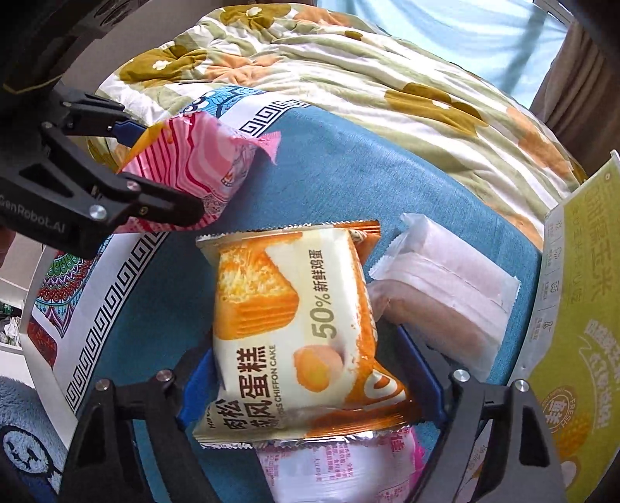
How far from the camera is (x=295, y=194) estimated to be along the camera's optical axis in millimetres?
166

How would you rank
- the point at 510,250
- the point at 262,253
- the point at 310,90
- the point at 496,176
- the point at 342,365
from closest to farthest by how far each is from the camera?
the point at 342,365 → the point at 262,253 → the point at 510,250 → the point at 496,176 → the point at 310,90

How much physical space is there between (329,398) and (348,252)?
0.059 meters

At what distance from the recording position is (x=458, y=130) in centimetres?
38.9

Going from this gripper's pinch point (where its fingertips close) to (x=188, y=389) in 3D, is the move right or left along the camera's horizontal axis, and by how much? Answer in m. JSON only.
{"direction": "left", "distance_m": 0.043}

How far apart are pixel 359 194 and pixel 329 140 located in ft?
0.192

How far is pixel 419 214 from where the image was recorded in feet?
0.511

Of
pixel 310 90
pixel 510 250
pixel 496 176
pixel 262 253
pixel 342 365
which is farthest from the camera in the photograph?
pixel 310 90

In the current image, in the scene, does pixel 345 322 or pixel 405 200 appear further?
pixel 405 200

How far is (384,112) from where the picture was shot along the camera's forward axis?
16.17 inches

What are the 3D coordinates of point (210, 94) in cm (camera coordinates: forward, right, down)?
(22.0, -12.2, -20.7)

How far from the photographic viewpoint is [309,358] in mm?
77

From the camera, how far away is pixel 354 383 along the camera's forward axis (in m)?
0.074

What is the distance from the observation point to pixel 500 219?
157 millimetres

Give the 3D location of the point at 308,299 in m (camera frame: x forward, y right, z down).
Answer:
(0.088, -0.001, 0.013)

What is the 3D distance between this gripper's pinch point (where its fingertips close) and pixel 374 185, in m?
0.111

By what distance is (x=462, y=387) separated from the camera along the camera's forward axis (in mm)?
62

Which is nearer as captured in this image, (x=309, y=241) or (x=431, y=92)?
(x=309, y=241)

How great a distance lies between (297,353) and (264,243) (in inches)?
1.92

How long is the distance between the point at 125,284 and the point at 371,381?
0.190m

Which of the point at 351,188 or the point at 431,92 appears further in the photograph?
the point at 431,92

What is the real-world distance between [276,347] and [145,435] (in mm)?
158

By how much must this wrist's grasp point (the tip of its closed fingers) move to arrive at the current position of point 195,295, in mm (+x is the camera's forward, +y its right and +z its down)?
(19, -79, -15)

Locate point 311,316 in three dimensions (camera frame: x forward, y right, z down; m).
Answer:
(0.085, 0.000, 0.019)

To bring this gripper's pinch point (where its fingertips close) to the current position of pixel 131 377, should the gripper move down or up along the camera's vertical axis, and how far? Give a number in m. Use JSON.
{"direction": "down", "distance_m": 0.051}

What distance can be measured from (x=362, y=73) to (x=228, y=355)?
2.375 feet

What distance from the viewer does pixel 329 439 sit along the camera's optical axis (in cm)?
7.3
